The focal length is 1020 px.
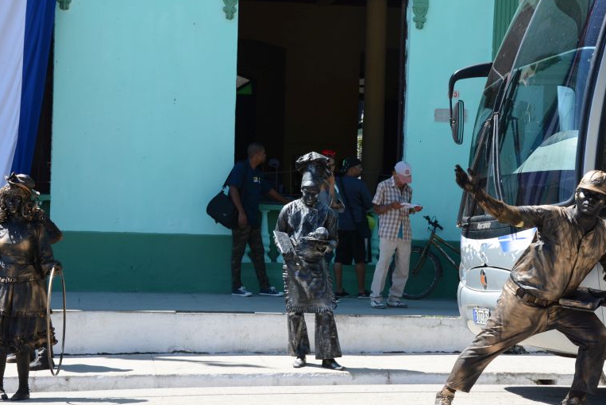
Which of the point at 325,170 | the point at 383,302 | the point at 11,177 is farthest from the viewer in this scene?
the point at 383,302

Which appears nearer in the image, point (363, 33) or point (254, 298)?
point (254, 298)

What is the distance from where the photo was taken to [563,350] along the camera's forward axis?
7.36 m

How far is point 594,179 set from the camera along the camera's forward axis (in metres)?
6.72

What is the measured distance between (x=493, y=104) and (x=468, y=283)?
1.53 m

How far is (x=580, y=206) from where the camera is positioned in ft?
22.2

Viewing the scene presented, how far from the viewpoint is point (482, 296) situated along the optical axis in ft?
26.2

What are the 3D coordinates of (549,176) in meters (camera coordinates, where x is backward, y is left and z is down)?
(-7.44, -1.79, -0.19)

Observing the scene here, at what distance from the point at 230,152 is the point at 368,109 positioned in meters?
4.60

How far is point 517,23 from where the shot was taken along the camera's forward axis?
29.0 ft

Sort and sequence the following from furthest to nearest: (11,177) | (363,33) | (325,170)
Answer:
1. (363,33)
2. (325,170)
3. (11,177)

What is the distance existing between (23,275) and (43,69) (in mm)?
5281

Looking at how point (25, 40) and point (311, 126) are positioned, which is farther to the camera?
point (311, 126)

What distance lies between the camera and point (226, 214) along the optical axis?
1253 cm

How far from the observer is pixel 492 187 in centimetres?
808

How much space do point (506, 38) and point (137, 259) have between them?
5.90 m

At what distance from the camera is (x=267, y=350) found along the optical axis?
987 centimetres

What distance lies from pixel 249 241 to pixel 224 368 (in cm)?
397

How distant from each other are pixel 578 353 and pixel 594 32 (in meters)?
2.31

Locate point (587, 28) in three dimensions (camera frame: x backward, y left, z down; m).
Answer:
(-7.52, -2.10, -1.28)

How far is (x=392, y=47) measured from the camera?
70.5 ft

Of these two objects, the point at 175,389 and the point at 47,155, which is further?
the point at 47,155

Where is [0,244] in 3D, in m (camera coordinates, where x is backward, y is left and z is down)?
(-7.57, 2.25, 0.32)
